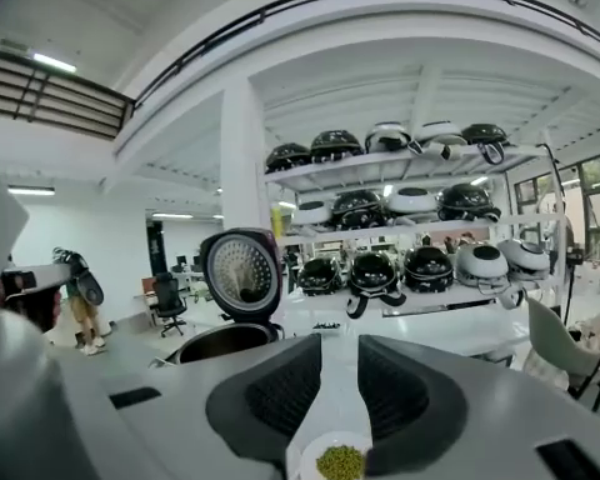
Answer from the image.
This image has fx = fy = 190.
**Question:** does the camera sit more than 50 in from the spot at (233, 236)
**Answer:** No

**Question:** Compare the cooker at pixel (225, 341) with the spot at (346, 353): which one is closer to the camera?
**Answer:** cooker at pixel (225, 341)

**Question:** Estimate the distance from the camera to the spot at (370, 194). Measure in inches.
**Answer:** 43.1

**Question:** how far away is the spot at (201, 174) from the camera in this shot
Measure in inches.
**Answer:** 142.4

**Question:** quick q: the spot at (239, 260) under 41 in from the cam?
**Answer:** Yes

